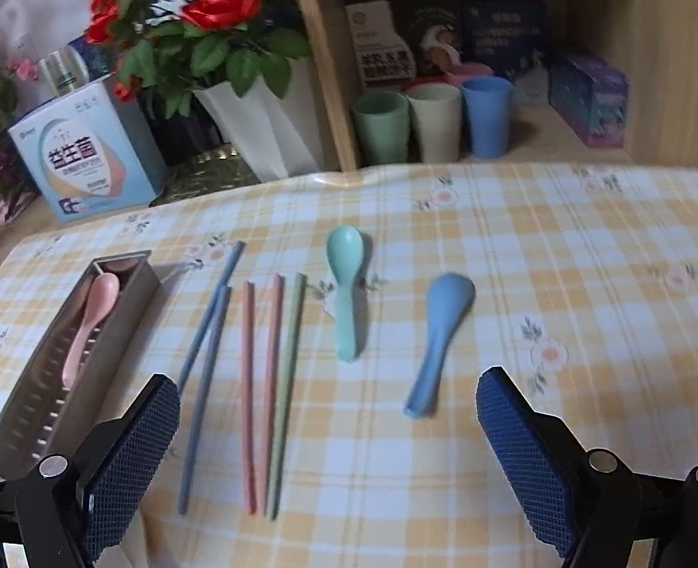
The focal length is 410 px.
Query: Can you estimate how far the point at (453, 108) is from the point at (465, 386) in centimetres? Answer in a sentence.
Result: The distance is about 35.9 cm.
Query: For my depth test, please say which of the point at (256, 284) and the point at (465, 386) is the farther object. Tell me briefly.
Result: the point at (256, 284)
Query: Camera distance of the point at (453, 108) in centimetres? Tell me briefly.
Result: 48.1 cm, roughly.
